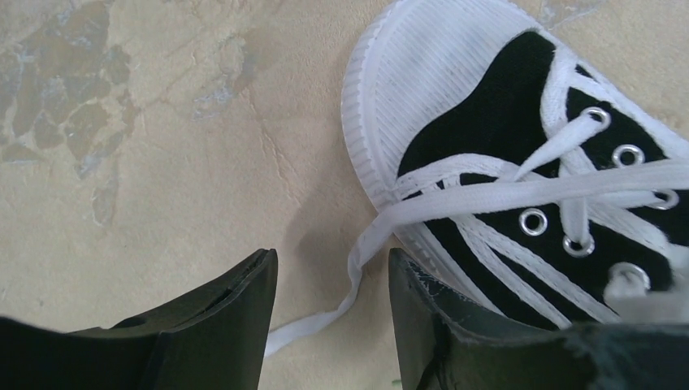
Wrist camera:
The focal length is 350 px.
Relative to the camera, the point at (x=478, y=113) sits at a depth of twelve centimetres.
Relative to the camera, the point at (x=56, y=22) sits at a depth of eighteen centimetres.
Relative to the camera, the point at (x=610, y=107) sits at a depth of eleven centimetres.
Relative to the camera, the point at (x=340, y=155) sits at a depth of seventeen centimetres.
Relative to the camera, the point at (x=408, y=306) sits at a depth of ten centimetres.
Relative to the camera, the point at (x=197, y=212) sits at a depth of seventeen centimetres.
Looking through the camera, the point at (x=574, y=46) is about sixteen centimetres away.
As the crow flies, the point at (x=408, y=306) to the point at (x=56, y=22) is twenty-three centimetres.
